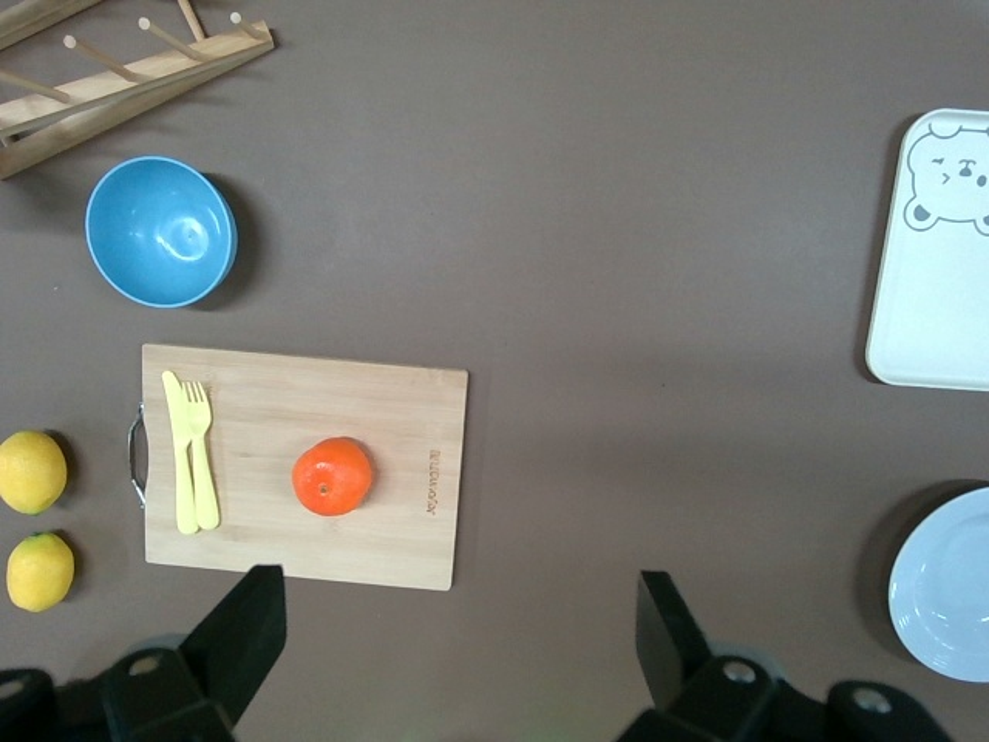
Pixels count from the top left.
Operator: Is the wooden cutting board small enough across to fit a 20 cm opening? Answer yes or no.
Robot: no
Operator: What's the range from the camera to the pale lavender plate? Tell me briefly.
Robot: Roughly 64.2 cm from the viewpoint.
Operator: Width across the orange, please. Tell me briefly.
Robot: roughly 7.7 cm
Operator: What's the as-the-crow-flies distance from the pale lavender plate at (951, 588) to the wooden cutting board at (309, 393)? Tell me briefly.
Robot: About 71.3 cm apart.
